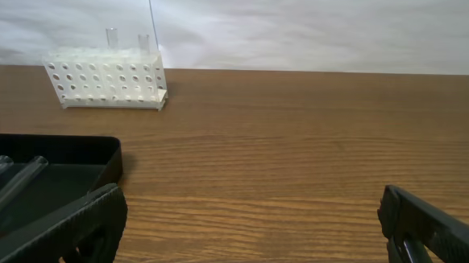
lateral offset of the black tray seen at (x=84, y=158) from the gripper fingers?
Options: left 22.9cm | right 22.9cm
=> left 22.9cm
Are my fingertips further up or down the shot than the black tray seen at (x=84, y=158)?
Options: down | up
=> down
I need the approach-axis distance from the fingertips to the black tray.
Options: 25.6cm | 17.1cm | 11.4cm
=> 17.1cm
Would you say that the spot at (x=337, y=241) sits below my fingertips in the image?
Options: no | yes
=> yes
